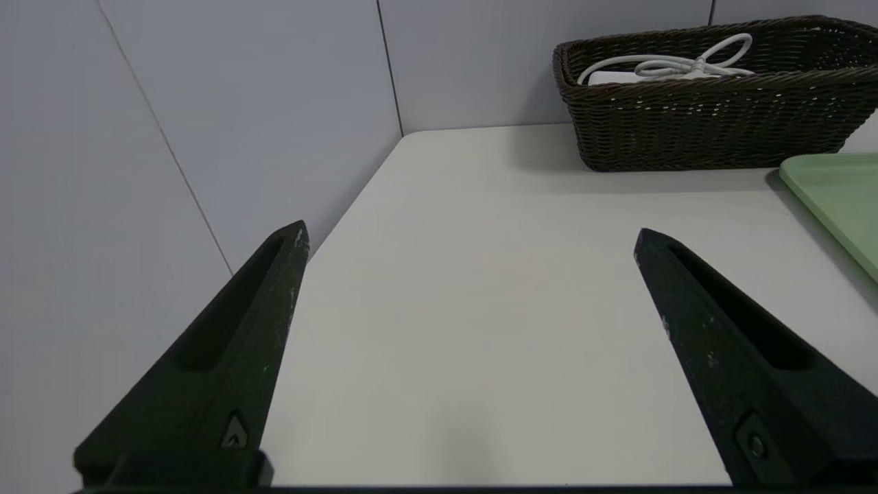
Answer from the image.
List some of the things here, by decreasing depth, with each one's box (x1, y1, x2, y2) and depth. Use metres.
- white power strip: [588, 71, 650, 86], 0.516 m
- white cable: [577, 33, 754, 85], 0.486 m
- green tray: [780, 153, 878, 281], 0.379 m
- dark brown wicker basket: [553, 16, 878, 172], 0.354 m

